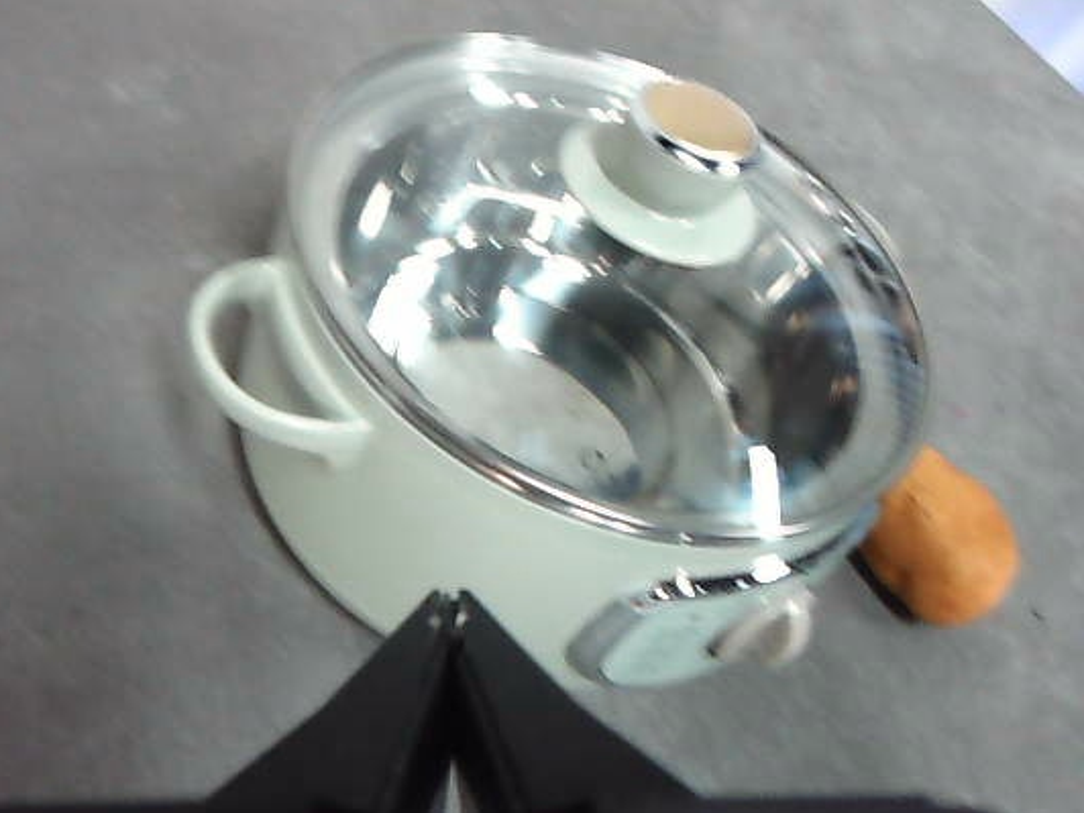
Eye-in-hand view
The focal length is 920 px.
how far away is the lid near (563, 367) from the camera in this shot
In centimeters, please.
45.3cm
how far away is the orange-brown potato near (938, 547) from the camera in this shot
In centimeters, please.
42.3cm
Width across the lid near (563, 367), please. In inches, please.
5.4in
